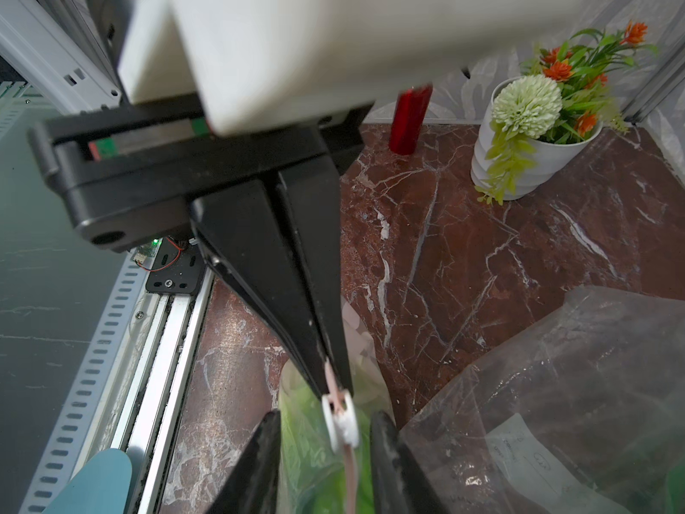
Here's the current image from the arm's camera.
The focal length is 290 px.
Quick sanity check: the spot at pixel (373, 323) more than 0.26 m out from the camera? Reply YES or NO. -> YES
Need to know the nearer one: the spot at pixel (587, 20) or the spot at pixel (2, 491). Reply in plain English. -> That would be the spot at pixel (2, 491).
What's the depth of the spot at pixel (353, 252) in this frame (metres)? Reply in plain English. -> Depth: 0.412 m.
